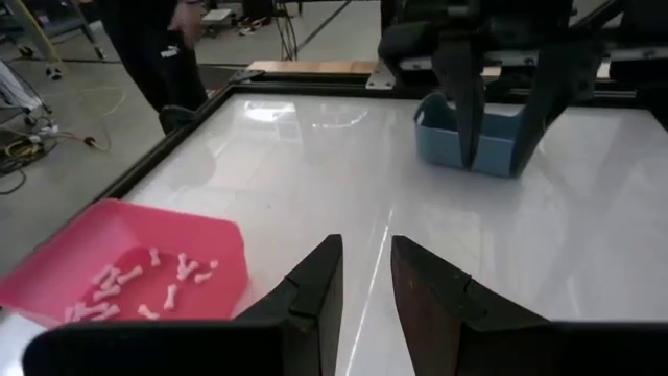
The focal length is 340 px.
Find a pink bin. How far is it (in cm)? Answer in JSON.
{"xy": [119, 229], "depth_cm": 37.6}
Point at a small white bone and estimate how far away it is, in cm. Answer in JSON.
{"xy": [123, 278], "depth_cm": 35.2}
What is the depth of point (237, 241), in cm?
30.6
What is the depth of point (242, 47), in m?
3.562
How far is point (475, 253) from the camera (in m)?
0.344
